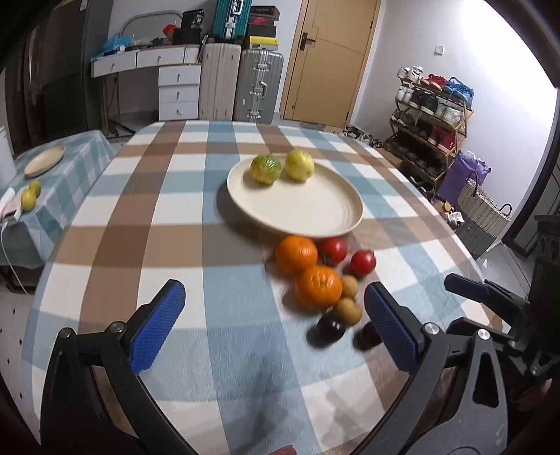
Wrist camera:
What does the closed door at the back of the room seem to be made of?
Wood

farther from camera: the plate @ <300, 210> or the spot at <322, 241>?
the plate @ <300, 210>

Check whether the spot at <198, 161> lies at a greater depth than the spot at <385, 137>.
no

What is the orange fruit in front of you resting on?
A table with a striped tablecloth

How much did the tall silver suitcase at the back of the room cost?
I can't tell from the photo what the suitcase cost.

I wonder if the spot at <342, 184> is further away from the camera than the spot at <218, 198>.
yes

